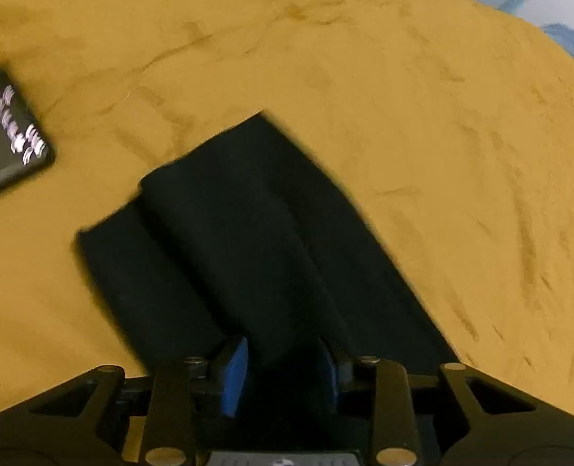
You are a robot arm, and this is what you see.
### What distance separates point 106,209 from the camera?
Options: 30 centimeters | 16 centimeters
16 centimeters

### i need the depth for point 439,340
Options: 7 centimeters | 19 centimeters | 11 centimeters
19 centimeters

### Please estimate how far point 526,181 lies from point 106,209.
Options: 5 centimeters | 41 centimeters | 20 centimeters | 10 centimeters
41 centimeters

### What distance is point 526,181 from the camera at?
Options: 38 centimeters | 11 centimeters | 20 centimeters | 6 centimeters
38 centimeters

